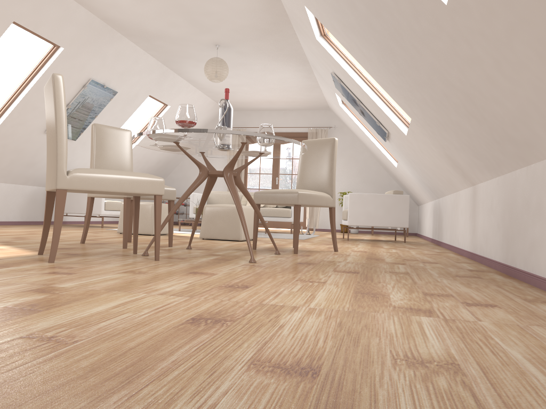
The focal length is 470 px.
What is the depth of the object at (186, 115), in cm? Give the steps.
Edge pixels: (185, 103), (185, 128)
Actual span ≈ 15.3 cm
Apparent span = 128 - 103 = 25 px
Distance = focal length · actual span / apparent span = 470 · 15.3 / 25 = 287.6 cm
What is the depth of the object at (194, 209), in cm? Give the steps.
Edge pixels: (196, 197), (190, 218)
Actual span ≈ 33.7 cm
Apparent span = √((196 - 190)² + (218 - 197)²) = 22 px
Distance = focal length · actual span / apparent span = 470 · 33.7 / 22 = 720.0 cm
